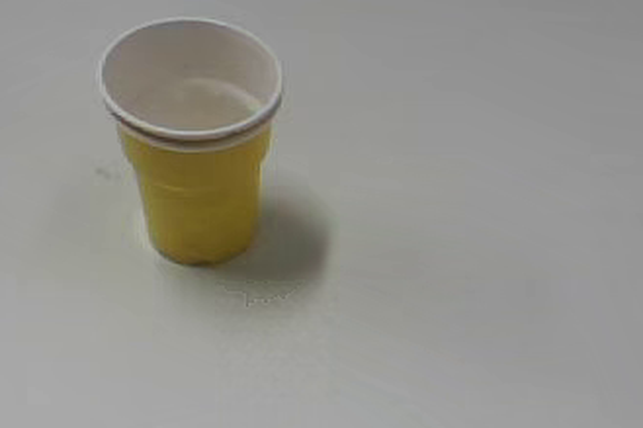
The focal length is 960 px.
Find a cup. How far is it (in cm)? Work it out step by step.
Location: (190, 85)
Edge pixels: (170, 20), (247, 246)
Size in the image = sqrt((247 - 170)^2 + (246 - 20)^2) = 239 px
Real size ≈ 9.4 cm
Distance from the camera = focal length * real size / size in the image = 960 * 9.4 / 239 = 37.8 cm
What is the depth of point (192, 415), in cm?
36.4
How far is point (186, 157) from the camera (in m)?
0.347
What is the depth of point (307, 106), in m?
0.474
